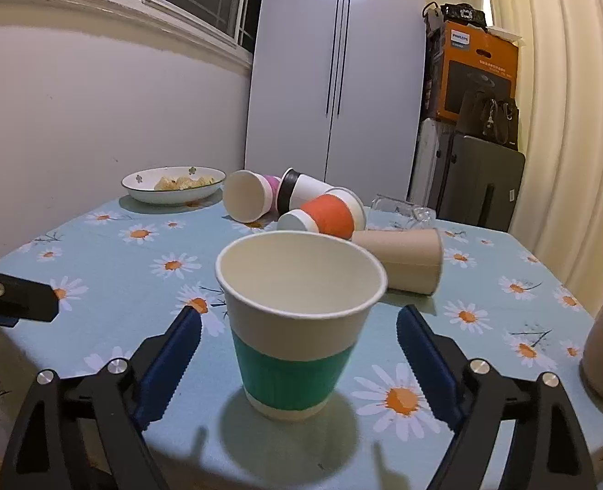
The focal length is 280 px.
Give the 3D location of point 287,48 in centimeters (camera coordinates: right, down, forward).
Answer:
(-7.5, -112.6, 133.4)

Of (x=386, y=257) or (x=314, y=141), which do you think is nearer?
(x=386, y=257)

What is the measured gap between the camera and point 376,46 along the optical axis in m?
1.248

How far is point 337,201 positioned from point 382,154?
1334 mm

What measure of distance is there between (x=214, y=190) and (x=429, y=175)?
1192 millimetres

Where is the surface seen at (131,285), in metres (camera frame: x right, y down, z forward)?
(-0.161, 0.039, 0.230)

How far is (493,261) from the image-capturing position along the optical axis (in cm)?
35.9

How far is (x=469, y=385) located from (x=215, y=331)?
178mm

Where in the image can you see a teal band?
(294, 379)

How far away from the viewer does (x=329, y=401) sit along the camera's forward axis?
0.153 meters

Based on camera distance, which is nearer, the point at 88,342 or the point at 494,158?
the point at 88,342

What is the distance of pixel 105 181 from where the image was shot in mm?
659

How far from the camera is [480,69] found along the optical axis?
953mm

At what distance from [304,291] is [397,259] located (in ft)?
0.419

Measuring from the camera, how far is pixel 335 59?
1.321 m

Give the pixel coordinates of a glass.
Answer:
(402, 209)

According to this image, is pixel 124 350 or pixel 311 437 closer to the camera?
pixel 311 437

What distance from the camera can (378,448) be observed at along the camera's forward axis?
122mm

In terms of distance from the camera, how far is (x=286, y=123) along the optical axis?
1.523 meters
